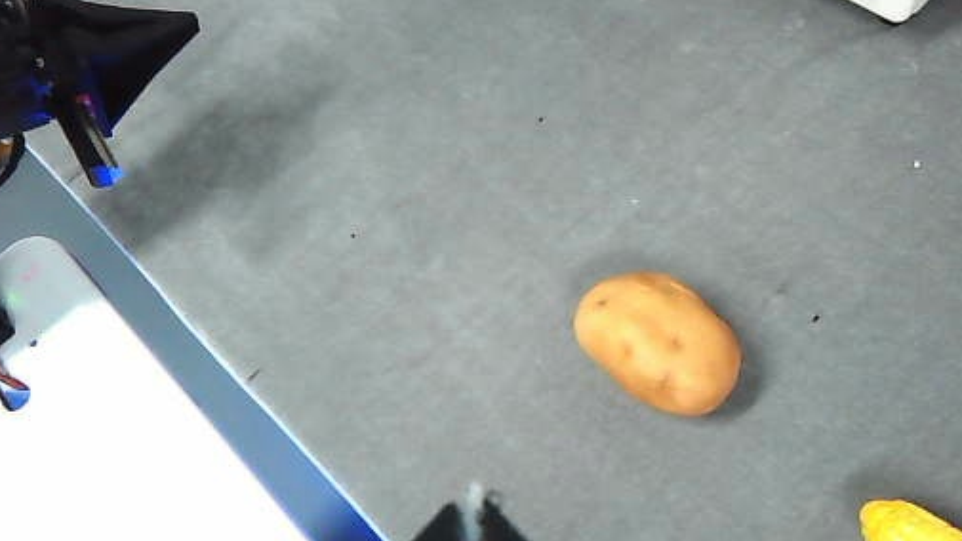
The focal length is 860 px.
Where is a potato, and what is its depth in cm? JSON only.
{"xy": [644, 326], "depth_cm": 43.1}
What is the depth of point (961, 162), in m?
0.491
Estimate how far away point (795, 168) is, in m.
0.510
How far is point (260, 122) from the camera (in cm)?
59.9
